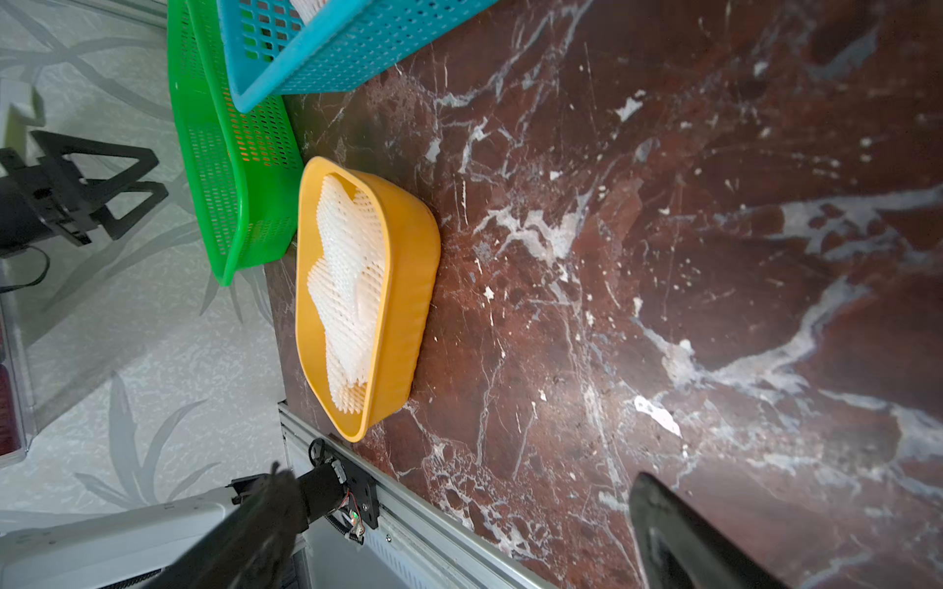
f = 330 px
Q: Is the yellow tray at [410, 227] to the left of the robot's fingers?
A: Yep.
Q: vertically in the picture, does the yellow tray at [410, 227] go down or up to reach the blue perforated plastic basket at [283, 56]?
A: Up.
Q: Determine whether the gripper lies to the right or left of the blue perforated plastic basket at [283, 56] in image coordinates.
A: Right.
